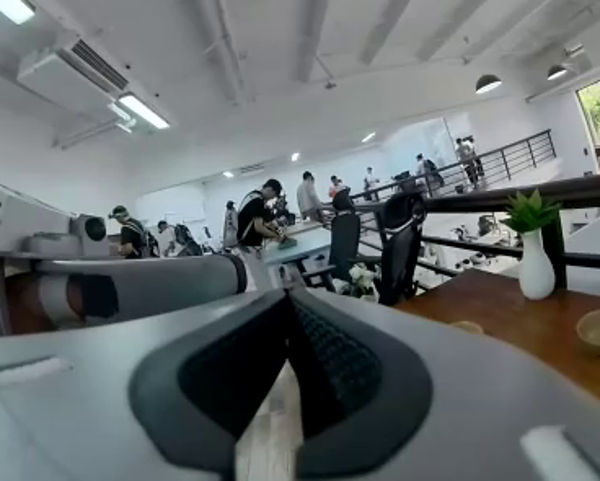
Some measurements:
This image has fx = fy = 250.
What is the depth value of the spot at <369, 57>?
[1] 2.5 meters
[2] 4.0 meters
2
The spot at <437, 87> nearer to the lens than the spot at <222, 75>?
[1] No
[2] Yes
1
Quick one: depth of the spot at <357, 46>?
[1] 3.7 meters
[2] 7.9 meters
1
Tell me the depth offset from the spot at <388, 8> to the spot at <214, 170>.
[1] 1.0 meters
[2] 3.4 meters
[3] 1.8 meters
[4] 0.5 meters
3
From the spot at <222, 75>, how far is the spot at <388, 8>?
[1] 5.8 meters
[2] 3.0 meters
2
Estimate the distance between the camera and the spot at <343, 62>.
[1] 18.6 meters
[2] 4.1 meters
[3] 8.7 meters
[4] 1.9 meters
2
